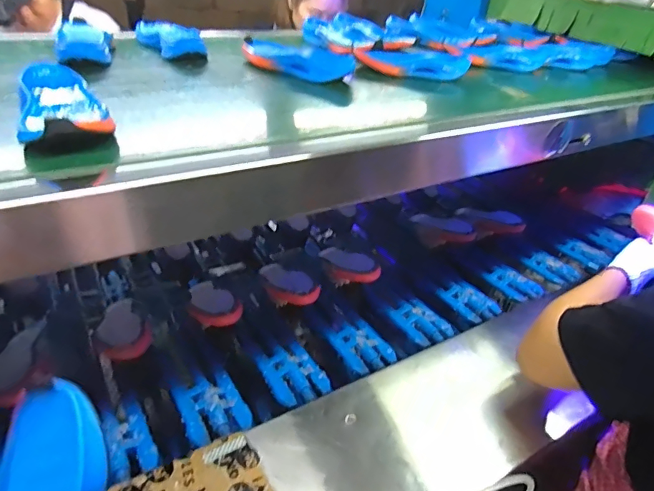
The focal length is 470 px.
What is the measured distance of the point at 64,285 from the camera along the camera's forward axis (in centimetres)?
90.3

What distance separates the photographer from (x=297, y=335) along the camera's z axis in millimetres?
1493

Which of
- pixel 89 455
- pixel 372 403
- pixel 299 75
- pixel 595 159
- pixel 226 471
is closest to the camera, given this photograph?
pixel 89 455

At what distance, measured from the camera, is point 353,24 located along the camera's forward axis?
3.653ft

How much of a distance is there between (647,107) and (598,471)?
2.747 ft

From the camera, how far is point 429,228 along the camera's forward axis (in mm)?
1100

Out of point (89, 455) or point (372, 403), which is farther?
point (372, 403)

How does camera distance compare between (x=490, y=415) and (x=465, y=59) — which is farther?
(x=465, y=59)

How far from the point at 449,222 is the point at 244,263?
48.2 centimetres

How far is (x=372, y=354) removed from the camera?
0.84 meters

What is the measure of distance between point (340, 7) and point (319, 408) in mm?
1197

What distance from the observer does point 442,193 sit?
1.27 metres

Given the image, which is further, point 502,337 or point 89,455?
point 502,337

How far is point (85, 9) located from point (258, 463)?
50.72 inches

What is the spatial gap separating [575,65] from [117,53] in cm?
98.5

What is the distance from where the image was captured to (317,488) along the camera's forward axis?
0.61m

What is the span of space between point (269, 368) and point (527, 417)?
1.410 feet

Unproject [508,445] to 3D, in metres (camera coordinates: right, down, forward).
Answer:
(0.276, 0.302, 0.694)

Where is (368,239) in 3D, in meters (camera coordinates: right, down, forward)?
(0.116, -0.016, 1.282)

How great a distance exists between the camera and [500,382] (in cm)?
74.2

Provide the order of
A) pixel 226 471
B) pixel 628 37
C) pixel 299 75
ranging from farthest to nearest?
pixel 628 37, pixel 299 75, pixel 226 471

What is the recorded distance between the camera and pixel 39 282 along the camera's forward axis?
87.5 cm

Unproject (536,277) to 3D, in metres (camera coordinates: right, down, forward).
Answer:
(0.539, 0.083, 1.177)
